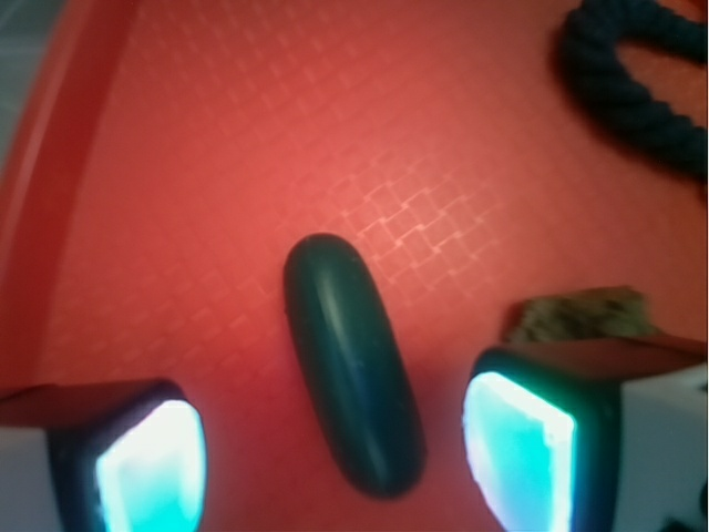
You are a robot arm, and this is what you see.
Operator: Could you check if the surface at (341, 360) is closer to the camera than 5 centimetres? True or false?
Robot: False
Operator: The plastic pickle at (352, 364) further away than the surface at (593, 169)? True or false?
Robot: False
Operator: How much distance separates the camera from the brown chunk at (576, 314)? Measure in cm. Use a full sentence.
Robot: Along the camera's viewing axis, the brown chunk at (576, 314) is 9.0 centimetres out.
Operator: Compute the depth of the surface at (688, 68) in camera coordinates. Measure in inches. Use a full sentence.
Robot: In this image, the depth of the surface at (688, 68) is roughly 4.7 inches.
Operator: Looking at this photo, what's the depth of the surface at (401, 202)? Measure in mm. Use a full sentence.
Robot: The camera is separated from the surface at (401, 202) by 111 millimetres.
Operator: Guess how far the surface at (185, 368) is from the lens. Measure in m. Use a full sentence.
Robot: Looking through the camera, the surface at (185, 368) is about 0.104 metres away.
